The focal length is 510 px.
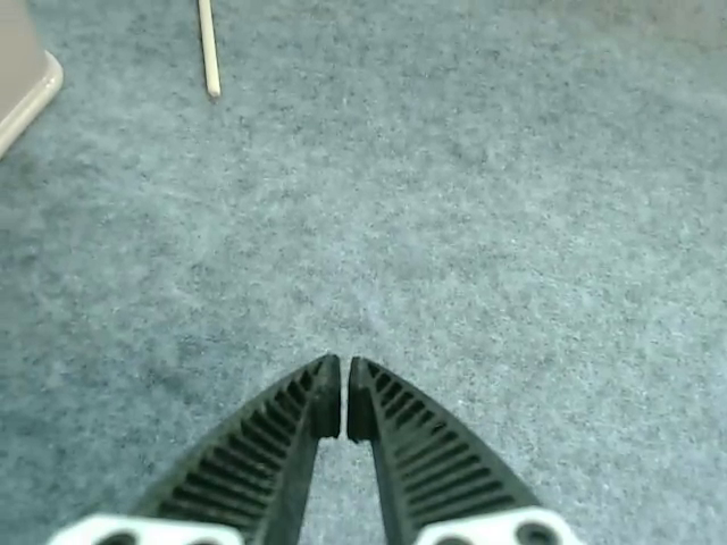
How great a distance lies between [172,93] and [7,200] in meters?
0.08

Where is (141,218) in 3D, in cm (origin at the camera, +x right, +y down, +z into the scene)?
(-8.8, -2.0, 19.2)

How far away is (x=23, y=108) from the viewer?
20.7cm

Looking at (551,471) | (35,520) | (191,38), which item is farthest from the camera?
(191,38)

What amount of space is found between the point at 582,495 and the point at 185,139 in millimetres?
206

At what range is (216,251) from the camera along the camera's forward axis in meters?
0.19

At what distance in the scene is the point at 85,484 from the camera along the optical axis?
14.9 centimetres

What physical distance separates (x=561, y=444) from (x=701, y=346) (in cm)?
8.8

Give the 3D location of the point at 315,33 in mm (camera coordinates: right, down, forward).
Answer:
(-32, -126, 269)

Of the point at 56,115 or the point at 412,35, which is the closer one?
the point at 56,115

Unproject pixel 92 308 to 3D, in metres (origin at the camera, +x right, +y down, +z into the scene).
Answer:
(-0.095, 0.012, 0.172)

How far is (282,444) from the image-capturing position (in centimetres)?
9.5

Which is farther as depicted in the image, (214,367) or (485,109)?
(485,109)

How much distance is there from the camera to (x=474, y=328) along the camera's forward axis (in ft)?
0.66

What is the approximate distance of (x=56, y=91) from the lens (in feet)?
0.70

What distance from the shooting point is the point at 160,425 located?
160 mm

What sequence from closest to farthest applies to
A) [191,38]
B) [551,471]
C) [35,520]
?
[35,520]
[551,471]
[191,38]

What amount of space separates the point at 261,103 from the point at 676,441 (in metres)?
0.23

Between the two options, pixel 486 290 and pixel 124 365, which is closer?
pixel 124 365

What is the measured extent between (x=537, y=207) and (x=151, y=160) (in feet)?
0.56

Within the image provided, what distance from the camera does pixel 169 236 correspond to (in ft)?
0.63

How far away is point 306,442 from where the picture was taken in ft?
0.33

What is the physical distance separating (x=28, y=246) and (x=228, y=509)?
0.15 meters
